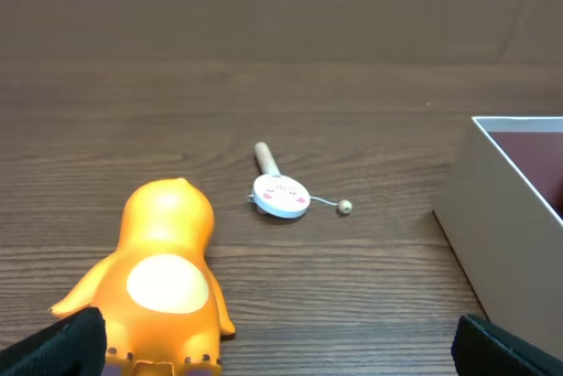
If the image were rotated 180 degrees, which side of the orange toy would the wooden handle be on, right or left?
Left.

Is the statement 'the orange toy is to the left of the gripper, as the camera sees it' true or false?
True.

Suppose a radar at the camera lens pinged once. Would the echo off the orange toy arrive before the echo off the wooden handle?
Yes.

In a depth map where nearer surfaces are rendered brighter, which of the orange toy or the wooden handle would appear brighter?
The orange toy.

